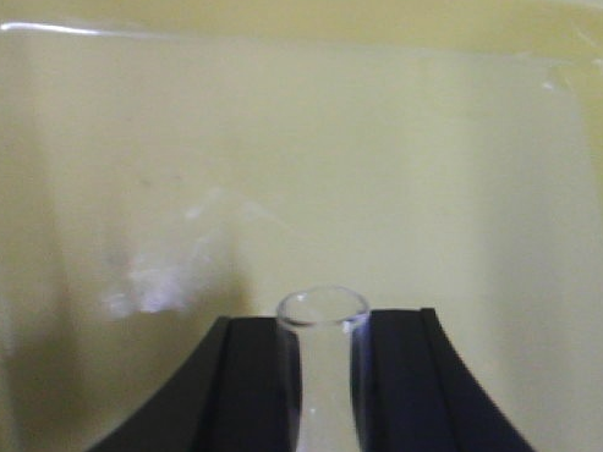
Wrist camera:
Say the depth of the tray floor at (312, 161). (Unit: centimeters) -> 18.4 centimeters
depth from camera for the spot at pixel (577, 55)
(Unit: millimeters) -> 268 millimeters
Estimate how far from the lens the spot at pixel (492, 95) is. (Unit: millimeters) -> 238 millimeters
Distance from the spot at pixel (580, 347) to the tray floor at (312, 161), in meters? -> 0.151 meters
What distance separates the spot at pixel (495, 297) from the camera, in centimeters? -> 22.6 centimeters
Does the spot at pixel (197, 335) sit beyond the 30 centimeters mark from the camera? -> nope
